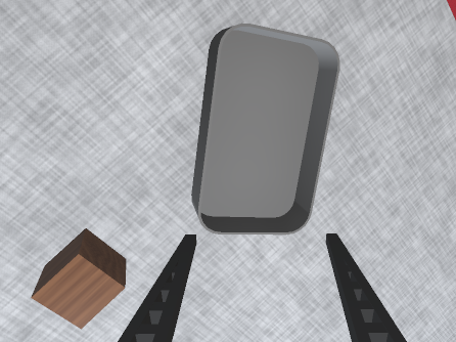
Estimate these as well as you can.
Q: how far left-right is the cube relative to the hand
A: left 12.4 cm
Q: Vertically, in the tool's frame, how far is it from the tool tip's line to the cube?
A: down 8.9 cm
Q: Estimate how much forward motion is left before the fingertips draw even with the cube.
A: 7.8 cm
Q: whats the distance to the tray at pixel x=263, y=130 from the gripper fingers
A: 17.3 cm
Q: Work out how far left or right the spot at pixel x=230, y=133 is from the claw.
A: left 2.5 cm
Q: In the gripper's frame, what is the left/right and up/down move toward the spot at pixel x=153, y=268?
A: left 9.1 cm, down 12.3 cm
